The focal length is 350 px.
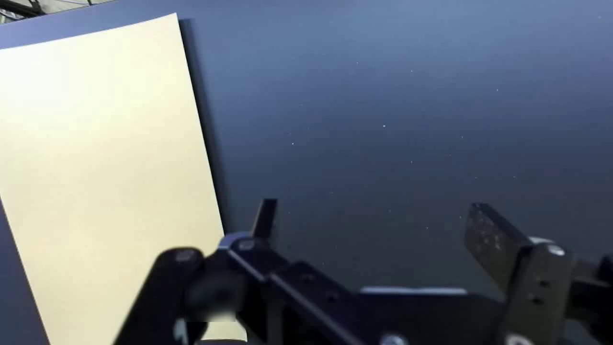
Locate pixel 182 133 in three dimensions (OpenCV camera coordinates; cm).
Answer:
(-16.8, -5.4, 47.0)

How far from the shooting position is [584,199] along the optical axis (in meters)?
0.461

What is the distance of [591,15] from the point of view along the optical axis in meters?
0.416

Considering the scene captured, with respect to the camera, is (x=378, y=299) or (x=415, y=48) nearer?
(x=378, y=299)

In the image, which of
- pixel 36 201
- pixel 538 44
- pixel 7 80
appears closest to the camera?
pixel 538 44

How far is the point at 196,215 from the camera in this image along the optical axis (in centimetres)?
49.2

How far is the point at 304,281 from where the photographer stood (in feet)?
0.298

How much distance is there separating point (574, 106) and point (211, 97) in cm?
45.9

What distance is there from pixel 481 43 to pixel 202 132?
36.9cm

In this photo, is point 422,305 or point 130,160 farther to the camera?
point 130,160

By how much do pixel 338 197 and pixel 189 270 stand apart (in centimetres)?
38.5

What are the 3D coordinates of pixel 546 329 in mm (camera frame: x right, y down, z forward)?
(49, 32, 73)

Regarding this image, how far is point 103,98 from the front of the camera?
0.465m

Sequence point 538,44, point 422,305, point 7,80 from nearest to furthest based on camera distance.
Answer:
1. point 422,305
2. point 538,44
3. point 7,80

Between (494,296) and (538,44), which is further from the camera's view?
(494,296)

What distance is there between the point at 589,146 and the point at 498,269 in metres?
0.429

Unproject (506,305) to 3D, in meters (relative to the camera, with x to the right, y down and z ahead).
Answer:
(0.045, 0.030, 0.079)

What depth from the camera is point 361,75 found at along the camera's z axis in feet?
1.457

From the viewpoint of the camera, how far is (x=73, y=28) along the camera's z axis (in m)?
0.453

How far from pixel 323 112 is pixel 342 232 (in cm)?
16.7

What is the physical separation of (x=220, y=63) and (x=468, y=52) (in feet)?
1.016

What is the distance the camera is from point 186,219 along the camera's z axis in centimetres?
49.4

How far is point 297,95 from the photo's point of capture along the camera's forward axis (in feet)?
1.488
